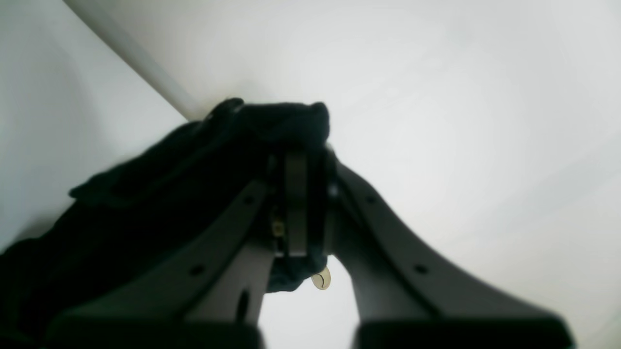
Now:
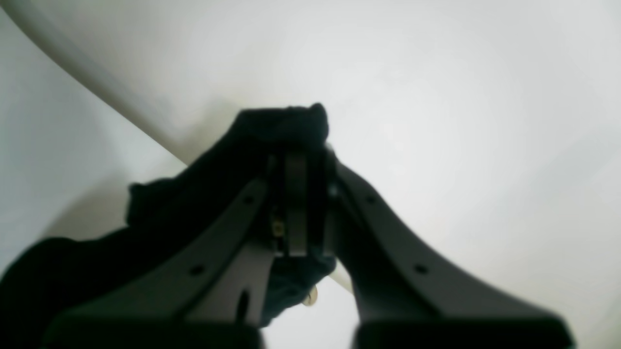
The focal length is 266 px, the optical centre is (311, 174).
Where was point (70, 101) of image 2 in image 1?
[100, 69]
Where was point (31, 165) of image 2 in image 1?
[60, 129]
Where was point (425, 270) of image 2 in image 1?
on the gripper
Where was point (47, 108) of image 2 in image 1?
[78, 75]
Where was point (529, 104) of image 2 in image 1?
[565, 101]
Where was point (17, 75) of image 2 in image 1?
[50, 39]
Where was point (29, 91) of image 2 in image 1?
[61, 56]
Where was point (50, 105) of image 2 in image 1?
[81, 71]
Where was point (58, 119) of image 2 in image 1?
[88, 86]
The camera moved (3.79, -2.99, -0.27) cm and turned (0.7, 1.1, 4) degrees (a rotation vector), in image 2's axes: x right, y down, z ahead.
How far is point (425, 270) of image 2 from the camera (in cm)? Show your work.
Same point in image 1: it moves with the camera, so can't triangulate
Estimated depth ≈ 5.7 cm
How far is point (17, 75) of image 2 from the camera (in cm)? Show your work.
Same point in image 1: (50, 39)
Lens distortion: too large to triangulate
Estimated depth ≈ 54.0 cm
